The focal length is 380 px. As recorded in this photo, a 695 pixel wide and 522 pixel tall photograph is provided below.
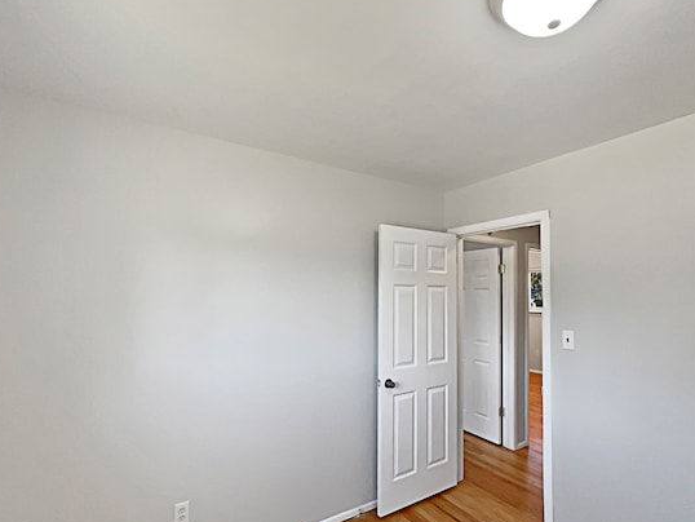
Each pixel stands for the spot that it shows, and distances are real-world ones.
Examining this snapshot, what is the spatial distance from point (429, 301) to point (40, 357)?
2245mm

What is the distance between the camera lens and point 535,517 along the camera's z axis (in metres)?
2.53

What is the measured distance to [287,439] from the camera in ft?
7.87

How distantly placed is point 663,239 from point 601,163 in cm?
55

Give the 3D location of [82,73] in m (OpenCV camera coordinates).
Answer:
(-1.06, -0.76, 1.60)

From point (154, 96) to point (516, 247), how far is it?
10.8 feet

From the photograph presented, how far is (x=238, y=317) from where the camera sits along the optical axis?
226cm

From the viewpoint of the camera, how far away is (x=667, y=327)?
179cm

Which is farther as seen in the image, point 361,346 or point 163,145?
point 361,346

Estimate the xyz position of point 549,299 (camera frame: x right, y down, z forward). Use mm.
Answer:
(1281, 240, 2341)

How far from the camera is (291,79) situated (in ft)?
5.16

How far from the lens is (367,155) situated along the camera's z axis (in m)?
2.40

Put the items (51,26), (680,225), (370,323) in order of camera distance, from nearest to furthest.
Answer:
(51,26) → (680,225) → (370,323)

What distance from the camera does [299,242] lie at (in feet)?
8.14

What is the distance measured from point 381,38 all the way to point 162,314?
1670mm

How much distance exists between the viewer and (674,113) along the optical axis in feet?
5.59

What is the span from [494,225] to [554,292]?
66 cm

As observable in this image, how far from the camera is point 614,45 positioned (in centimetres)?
124

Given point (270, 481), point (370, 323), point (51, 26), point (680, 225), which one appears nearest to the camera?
point (51, 26)

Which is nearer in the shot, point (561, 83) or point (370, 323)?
point (561, 83)

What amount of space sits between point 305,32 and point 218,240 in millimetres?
1282

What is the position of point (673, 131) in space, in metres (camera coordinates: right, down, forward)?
(1.63, -0.65, 1.78)

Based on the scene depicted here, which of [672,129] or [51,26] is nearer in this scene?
[51,26]
